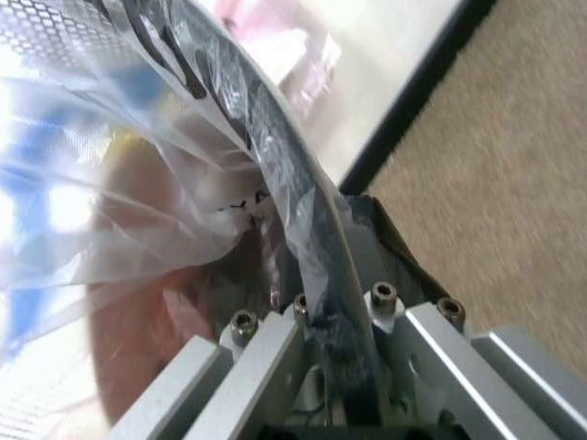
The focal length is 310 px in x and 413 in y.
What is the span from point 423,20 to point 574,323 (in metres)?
0.32

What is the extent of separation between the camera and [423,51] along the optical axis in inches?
17.83

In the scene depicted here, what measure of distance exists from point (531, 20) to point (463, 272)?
0.857 ft

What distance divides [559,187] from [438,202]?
0.13 m

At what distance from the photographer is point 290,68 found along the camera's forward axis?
1.119 ft

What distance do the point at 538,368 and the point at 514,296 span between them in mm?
338

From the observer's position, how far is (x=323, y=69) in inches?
13.65

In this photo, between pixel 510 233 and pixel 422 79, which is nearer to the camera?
pixel 510 233

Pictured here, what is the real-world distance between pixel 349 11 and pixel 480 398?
0.41 meters

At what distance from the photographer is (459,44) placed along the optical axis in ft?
1.50

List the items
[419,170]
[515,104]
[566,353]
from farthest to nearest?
[419,170]
[515,104]
[566,353]

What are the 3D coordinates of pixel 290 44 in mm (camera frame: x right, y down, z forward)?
(-3, -142, 333)

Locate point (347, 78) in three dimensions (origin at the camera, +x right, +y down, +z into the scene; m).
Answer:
(0.078, -0.153, 0.443)

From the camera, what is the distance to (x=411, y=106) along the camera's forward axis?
48.8 centimetres

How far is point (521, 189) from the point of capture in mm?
365

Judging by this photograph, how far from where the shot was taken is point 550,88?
0.37m

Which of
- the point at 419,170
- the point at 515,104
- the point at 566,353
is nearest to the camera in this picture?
the point at 566,353

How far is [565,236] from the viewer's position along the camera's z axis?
12.68 inches

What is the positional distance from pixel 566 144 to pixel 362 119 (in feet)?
0.81

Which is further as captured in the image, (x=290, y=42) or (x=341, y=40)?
(x=341, y=40)

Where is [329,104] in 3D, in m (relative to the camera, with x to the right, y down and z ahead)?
(0.052, -0.127, 0.455)

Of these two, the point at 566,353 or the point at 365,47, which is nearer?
the point at 566,353

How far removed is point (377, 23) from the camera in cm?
41.4
